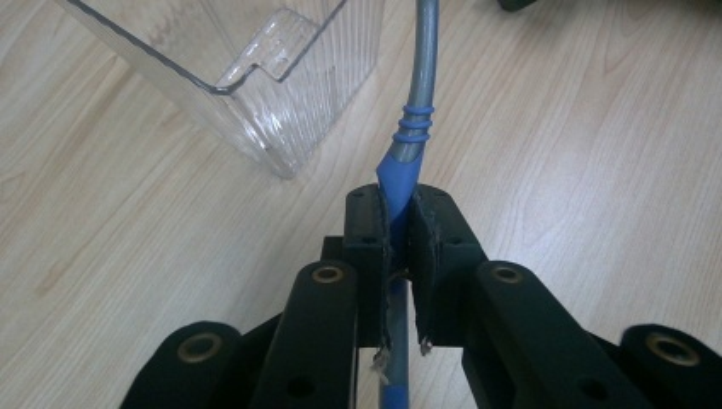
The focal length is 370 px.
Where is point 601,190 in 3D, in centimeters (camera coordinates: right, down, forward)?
(14.0, -0.9, 21.4)

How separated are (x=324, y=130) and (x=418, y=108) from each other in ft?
0.428

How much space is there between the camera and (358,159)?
221 millimetres

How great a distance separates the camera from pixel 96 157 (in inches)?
8.80

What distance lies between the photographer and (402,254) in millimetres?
105

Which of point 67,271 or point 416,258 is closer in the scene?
point 416,258

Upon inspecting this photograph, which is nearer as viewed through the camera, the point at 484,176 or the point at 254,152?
the point at 254,152

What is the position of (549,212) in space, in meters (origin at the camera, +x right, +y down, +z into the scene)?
(0.108, 0.004, 0.211)

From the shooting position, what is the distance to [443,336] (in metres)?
0.083

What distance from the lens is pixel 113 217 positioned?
8.44 inches

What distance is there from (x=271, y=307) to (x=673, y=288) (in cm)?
21.9

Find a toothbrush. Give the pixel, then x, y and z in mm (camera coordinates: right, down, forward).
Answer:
[421,111], at (15, -23, 92)

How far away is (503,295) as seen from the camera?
66mm

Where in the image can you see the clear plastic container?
(281,87)

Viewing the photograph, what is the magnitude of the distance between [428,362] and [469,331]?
0.423 ft

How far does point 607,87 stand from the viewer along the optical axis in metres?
0.231

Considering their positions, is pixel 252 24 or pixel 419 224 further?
pixel 252 24

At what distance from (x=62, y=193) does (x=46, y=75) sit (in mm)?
84

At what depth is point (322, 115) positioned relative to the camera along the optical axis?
20.0 cm
